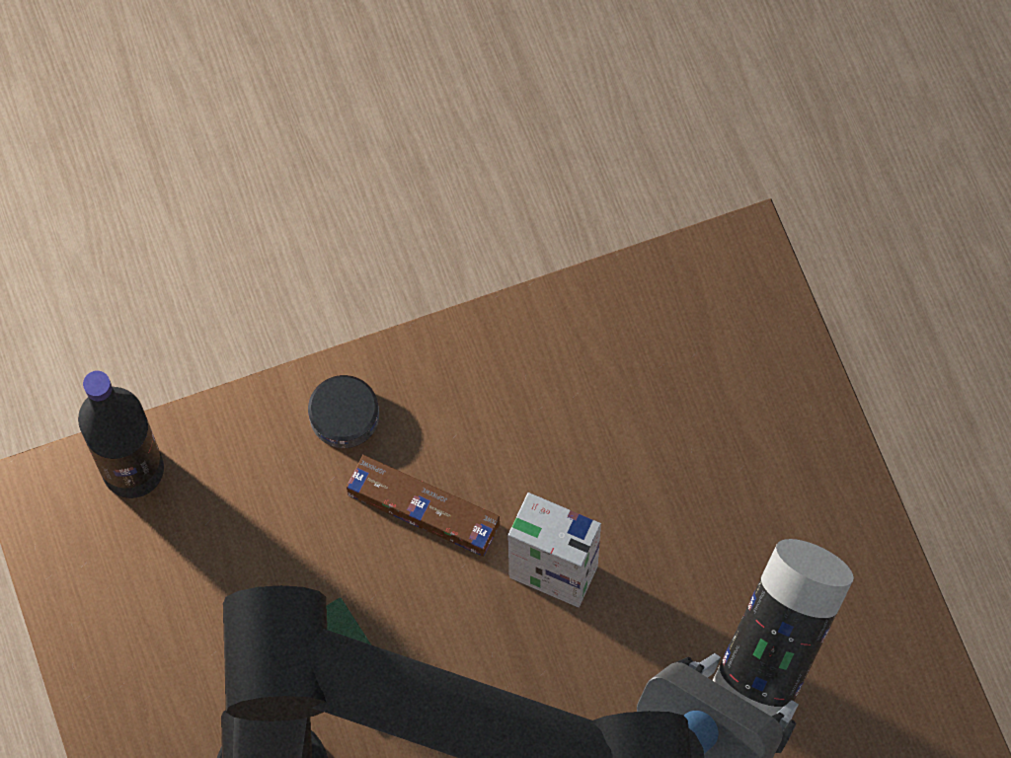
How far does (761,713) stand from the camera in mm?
2887

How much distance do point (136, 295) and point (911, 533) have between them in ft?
5.239

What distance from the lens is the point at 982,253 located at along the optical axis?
451.5cm

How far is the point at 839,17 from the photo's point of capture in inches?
183.62

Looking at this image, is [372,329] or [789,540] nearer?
[789,540]

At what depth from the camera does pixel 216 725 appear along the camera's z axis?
3297mm

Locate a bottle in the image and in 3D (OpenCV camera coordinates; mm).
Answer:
(119, 437), at (-440, 67, 3210)

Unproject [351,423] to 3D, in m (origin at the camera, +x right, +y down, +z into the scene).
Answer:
(-0.185, 0.054, 3.387)

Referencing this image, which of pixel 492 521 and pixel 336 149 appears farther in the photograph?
pixel 336 149

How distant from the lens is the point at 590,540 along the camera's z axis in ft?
10.460

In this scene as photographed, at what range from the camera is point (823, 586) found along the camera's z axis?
291.3cm

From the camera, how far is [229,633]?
273.3 centimetres

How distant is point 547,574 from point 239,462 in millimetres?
416

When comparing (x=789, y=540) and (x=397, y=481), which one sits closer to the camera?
(x=789, y=540)

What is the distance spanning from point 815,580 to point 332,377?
760 mm

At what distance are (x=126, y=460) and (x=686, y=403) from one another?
684mm

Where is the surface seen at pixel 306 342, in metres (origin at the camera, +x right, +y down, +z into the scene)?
(-0.317, -0.057, 4.473)

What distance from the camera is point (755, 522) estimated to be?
11.077 ft

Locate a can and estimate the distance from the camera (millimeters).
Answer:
[344, 412], 3393 millimeters
